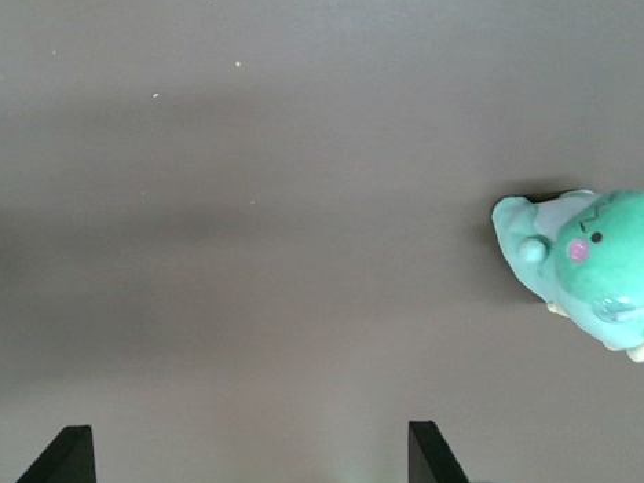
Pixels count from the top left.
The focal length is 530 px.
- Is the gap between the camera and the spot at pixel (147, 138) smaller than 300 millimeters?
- Nope.
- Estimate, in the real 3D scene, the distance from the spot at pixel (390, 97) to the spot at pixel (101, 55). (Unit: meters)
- 0.27 meters.
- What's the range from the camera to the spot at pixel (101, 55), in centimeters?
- 47 centimeters.
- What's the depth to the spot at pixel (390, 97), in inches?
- 20 inches.
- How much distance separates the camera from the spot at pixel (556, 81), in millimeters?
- 511 millimeters.
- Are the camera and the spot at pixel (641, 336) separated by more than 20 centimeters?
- Yep.
